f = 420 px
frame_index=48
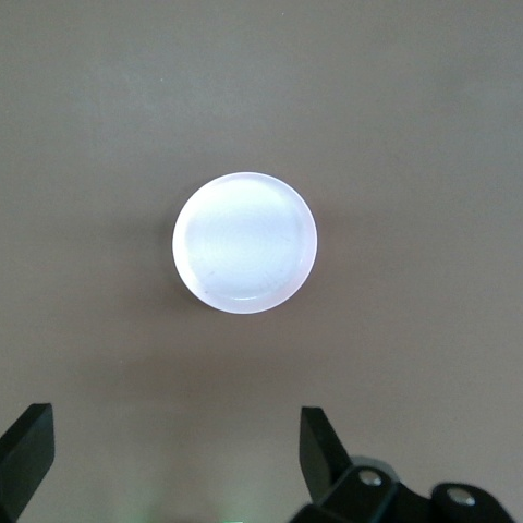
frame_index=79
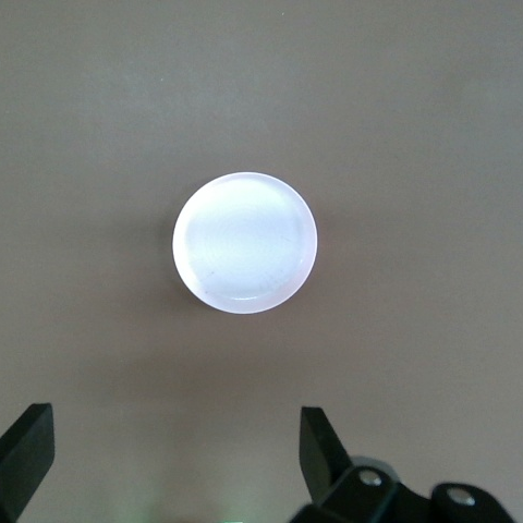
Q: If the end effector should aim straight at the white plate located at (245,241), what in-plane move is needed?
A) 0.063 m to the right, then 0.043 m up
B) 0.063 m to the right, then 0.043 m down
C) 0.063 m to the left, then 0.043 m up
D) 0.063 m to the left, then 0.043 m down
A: A) 0.063 m to the right, then 0.043 m up
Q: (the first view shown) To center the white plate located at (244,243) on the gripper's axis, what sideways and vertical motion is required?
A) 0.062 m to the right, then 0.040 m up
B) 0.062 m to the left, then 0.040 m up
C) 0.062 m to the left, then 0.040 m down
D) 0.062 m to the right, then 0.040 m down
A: A) 0.062 m to the right, then 0.040 m up
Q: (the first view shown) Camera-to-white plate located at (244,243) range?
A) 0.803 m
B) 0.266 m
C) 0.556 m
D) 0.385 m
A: C) 0.556 m
